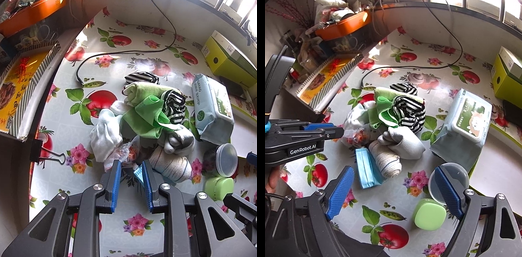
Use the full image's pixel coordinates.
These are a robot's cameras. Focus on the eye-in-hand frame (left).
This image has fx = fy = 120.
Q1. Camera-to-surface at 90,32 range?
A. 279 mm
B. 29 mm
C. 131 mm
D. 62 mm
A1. A.

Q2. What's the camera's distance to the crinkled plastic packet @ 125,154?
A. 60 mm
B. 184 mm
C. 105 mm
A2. B.

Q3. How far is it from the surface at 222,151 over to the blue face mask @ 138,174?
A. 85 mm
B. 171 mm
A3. B.

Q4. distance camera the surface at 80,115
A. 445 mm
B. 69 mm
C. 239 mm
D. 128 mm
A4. C.

